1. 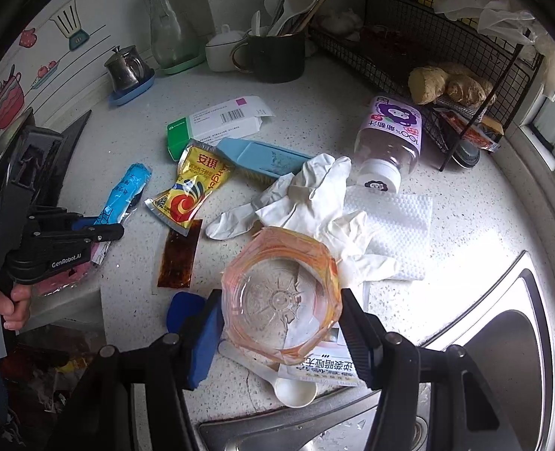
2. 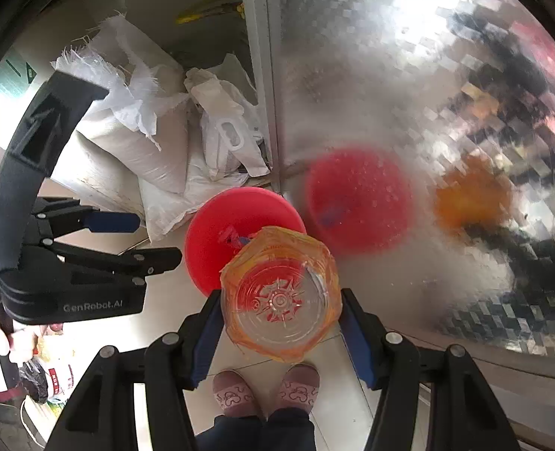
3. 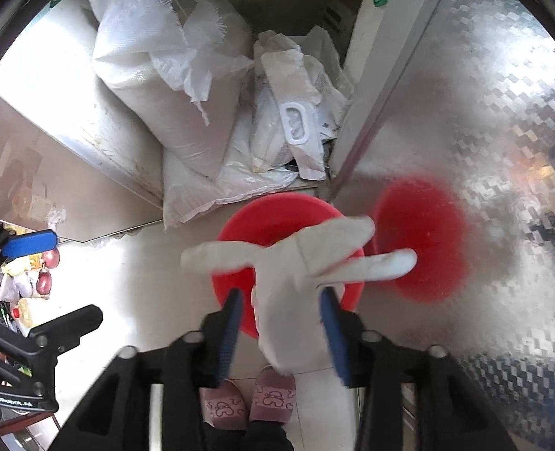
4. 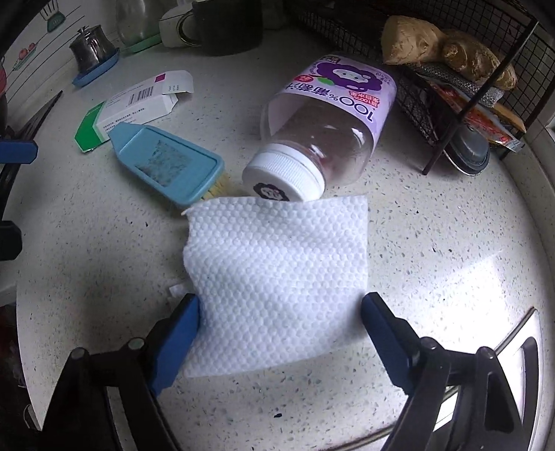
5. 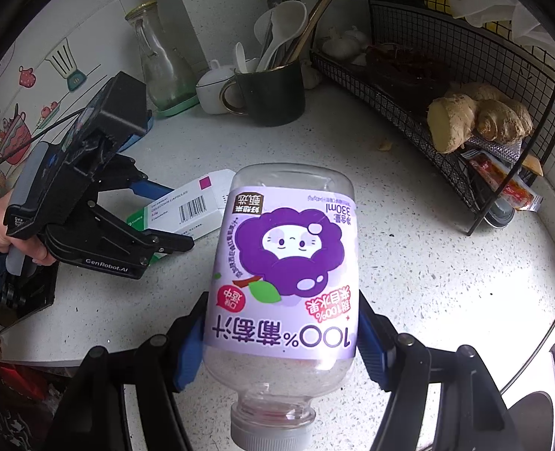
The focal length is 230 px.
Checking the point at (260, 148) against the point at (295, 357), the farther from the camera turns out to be the point at (260, 148).
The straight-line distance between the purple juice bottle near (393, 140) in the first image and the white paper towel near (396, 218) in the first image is 7.1 centimeters.
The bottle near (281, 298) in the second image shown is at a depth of 9.6 centimeters.
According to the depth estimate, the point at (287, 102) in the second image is 24.0 centimeters from the camera.
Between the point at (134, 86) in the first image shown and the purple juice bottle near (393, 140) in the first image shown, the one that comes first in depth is the purple juice bottle near (393, 140) in the first image shown.
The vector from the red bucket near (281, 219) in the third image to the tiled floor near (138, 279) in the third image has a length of 45.4 centimeters.
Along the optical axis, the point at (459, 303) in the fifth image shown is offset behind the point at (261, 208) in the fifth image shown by 4.1 centimeters.
